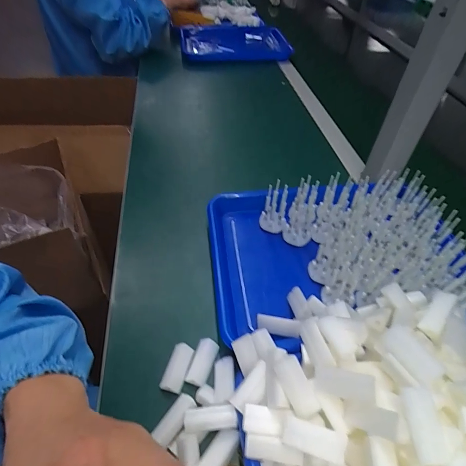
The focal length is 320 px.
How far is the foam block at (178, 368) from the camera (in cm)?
32.7
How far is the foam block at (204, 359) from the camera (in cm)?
32.9
